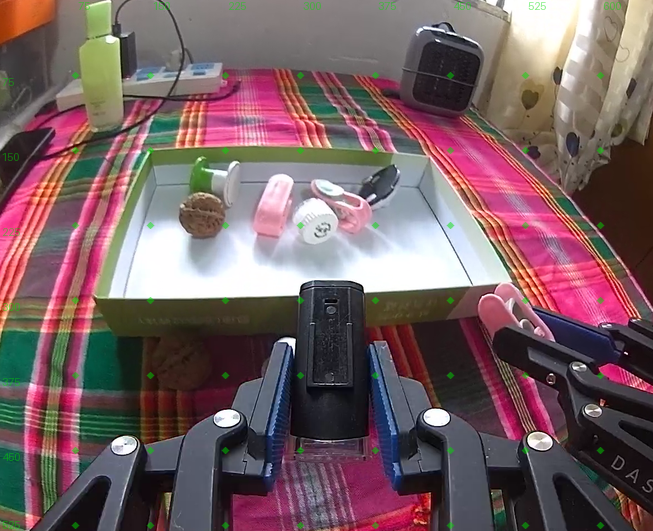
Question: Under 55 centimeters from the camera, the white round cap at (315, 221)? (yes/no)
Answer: yes

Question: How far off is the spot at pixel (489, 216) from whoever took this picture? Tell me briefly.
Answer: Approximately 30.4 centimeters.

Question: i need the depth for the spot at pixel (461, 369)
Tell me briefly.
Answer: The spot at pixel (461, 369) sits about 19.3 centimeters away.

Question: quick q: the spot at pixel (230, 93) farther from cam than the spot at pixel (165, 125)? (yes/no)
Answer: yes

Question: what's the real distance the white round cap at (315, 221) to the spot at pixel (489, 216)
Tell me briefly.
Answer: I'd say 18.4 centimeters.

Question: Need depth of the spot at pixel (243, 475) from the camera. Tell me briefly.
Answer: Close to 6.4 centimeters.

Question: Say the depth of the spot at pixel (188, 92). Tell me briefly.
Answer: The camera is 39.8 centimeters from the spot at pixel (188, 92).

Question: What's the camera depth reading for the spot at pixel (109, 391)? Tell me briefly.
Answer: Around 14.8 centimeters.

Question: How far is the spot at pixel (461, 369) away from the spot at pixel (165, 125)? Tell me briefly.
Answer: approx 37.0 centimeters

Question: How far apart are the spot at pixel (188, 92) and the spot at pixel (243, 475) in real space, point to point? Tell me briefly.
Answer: Around 46.8 centimeters, point to point.

